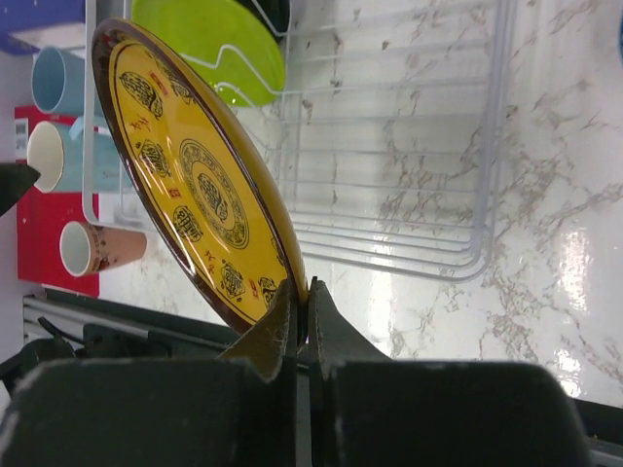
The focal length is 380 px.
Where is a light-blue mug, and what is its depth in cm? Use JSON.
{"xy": [56, 78], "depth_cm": 47.6}
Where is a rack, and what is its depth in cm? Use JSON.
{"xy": [377, 141], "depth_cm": 36.3}
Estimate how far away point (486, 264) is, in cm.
31.9
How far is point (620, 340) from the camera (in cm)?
27.9
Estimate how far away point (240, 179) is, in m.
0.151
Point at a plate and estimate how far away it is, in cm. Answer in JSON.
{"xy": [204, 184], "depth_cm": 17.9}
